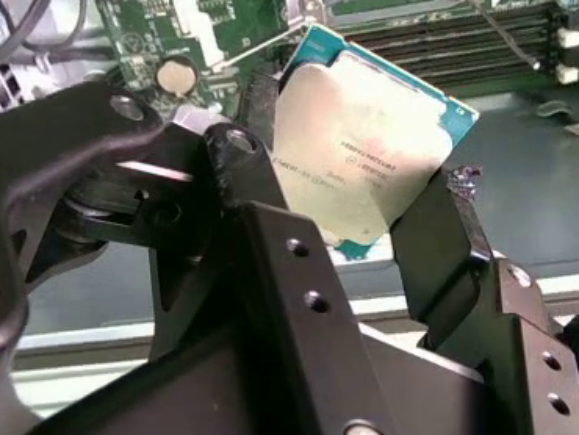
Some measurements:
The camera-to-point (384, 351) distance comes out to 8.8 cm.
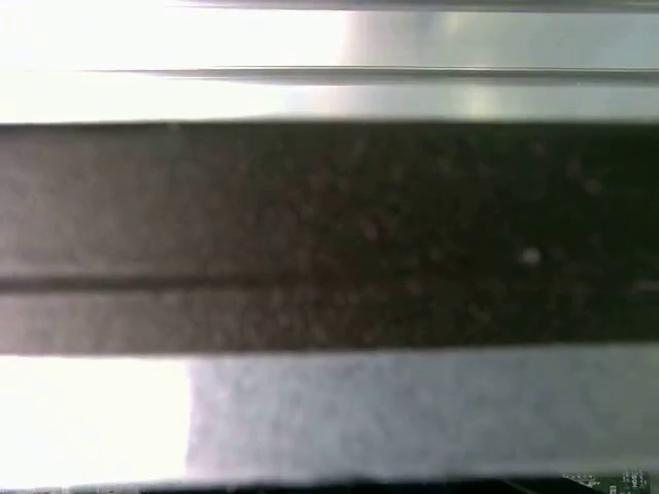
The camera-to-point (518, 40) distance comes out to 19.6 cm.
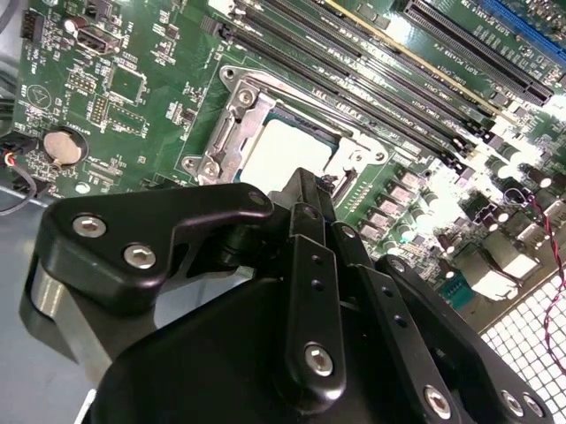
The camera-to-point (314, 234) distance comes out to 10.9 cm.
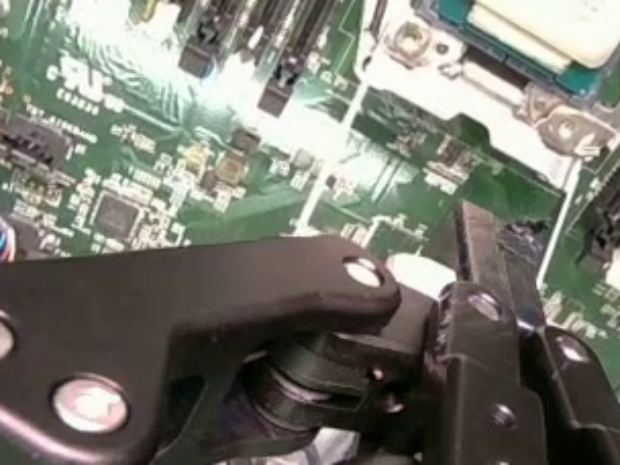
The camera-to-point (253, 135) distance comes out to 22.5 cm.
